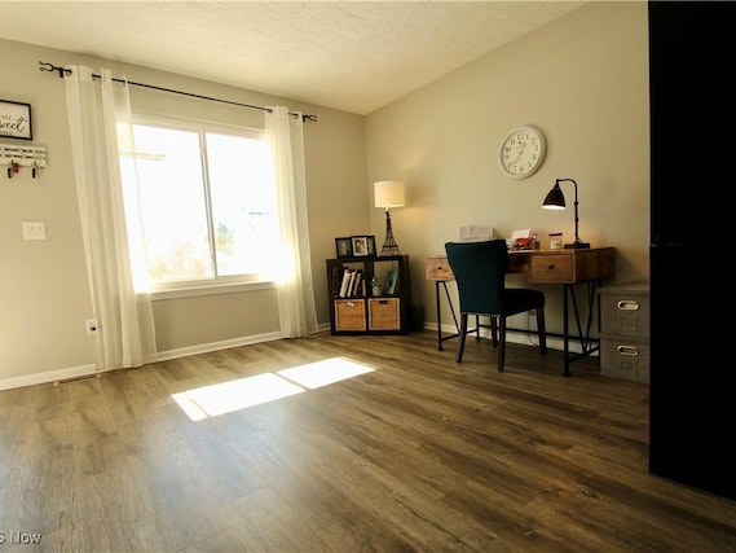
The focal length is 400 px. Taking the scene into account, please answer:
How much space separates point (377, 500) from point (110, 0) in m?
3.11

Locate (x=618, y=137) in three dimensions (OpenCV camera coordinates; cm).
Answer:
(168, -92, 258)

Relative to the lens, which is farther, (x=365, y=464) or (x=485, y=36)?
(x=485, y=36)

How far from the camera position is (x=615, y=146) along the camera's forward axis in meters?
2.61

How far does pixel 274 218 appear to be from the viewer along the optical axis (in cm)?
403

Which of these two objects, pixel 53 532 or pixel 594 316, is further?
pixel 594 316

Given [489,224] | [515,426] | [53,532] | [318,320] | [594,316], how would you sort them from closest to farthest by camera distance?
[53,532] < [515,426] < [594,316] < [489,224] < [318,320]

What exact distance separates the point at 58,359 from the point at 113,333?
0.38 meters

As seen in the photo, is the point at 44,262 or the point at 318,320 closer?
the point at 44,262

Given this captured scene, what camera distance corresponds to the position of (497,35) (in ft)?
9.97

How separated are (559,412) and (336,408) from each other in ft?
3.73

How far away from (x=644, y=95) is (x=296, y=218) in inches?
120

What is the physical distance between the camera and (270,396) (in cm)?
241

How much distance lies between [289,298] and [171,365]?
3.98ft

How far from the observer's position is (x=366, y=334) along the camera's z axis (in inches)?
159

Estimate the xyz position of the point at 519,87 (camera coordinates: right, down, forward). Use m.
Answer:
(1.21, -1.50, 3.11)

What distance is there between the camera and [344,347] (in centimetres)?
355

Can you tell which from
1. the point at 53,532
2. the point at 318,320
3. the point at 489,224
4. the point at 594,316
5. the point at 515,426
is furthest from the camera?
the point at 318,320

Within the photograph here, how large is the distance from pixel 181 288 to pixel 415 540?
309 centimetres

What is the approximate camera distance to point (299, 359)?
3.24 m

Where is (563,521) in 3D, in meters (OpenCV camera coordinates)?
(0.59, 0.73, 1.17)

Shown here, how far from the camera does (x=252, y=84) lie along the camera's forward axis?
12.5ft

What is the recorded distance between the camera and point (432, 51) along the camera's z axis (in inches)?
127
